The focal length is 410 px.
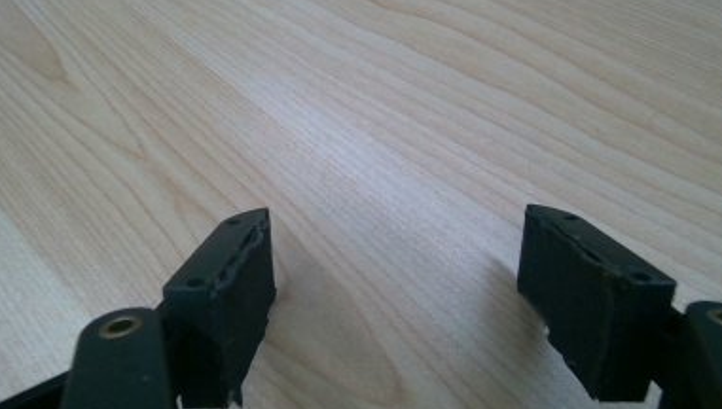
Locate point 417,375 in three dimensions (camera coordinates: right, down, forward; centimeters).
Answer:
(1.3, 4.0, 9.6)

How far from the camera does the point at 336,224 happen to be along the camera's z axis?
11.6 centimetres

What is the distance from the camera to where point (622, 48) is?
15.3 centimetres

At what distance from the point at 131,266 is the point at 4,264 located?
0.035 metres

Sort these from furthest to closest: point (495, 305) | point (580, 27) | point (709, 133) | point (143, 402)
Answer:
point (580, 27) → point (709, 133) → point (495, 305) → point (143, 402)

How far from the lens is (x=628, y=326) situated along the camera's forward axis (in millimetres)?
62

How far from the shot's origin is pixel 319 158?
128mm

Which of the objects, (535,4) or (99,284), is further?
(535,4)

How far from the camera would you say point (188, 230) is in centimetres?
11.5

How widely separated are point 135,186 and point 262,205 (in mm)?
40

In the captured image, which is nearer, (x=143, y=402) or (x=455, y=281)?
(x=143, y=402)

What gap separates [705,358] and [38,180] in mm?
162

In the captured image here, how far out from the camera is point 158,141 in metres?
0.132

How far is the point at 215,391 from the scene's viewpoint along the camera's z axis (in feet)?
0.211

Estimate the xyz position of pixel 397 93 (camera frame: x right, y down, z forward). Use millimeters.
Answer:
(12, -38, 141)

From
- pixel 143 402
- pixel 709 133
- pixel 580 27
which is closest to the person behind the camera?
pixel 143 402

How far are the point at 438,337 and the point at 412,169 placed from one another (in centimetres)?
5.0

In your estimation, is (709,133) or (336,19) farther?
(336,19)

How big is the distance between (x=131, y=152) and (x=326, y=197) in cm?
6.5

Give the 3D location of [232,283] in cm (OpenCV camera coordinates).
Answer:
(-2.1, 1.3, 6.7)

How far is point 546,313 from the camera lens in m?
0.082

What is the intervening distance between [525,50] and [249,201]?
0.375ft

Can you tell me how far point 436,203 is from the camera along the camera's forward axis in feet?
0.391
